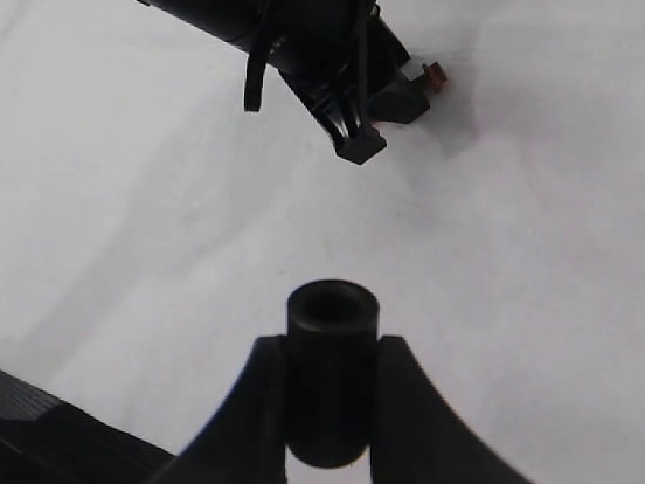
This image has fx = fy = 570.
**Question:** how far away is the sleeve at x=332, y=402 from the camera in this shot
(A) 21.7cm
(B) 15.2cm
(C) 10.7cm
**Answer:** (C) 10.7cm

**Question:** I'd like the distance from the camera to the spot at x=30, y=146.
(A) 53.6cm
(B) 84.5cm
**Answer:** (A) 53.6cm

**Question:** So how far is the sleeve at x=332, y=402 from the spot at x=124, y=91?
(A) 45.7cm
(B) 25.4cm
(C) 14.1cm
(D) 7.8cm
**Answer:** (A) 45.7cm

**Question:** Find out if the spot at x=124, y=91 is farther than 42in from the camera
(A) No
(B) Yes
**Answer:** (A) No

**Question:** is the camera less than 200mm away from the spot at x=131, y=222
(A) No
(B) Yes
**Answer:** (A) No

